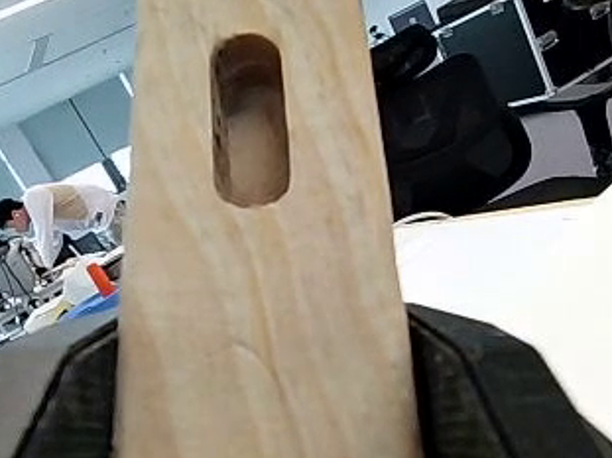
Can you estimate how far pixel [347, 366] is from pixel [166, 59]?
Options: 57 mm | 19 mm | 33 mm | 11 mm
57 mm

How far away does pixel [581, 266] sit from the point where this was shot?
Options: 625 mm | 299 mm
625 mm

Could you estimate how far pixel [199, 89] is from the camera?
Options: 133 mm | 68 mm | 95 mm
95 mm

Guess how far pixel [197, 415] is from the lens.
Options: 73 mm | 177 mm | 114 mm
73 mm

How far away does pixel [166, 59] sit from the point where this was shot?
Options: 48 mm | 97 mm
97 mm

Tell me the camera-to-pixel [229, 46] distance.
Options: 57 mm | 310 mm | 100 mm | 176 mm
100 mm

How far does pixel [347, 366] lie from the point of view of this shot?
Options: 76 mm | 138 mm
76 mm

